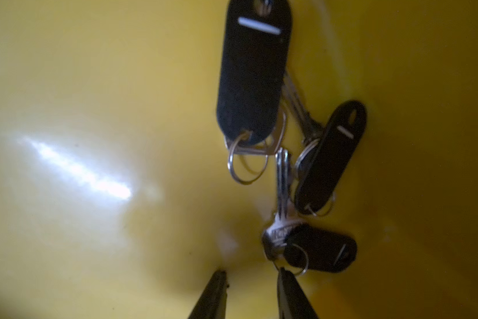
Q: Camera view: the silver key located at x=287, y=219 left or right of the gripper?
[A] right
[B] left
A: [A]
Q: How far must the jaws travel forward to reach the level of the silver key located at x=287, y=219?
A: 1.2 cm
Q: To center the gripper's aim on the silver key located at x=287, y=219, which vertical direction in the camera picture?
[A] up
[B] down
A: [A]
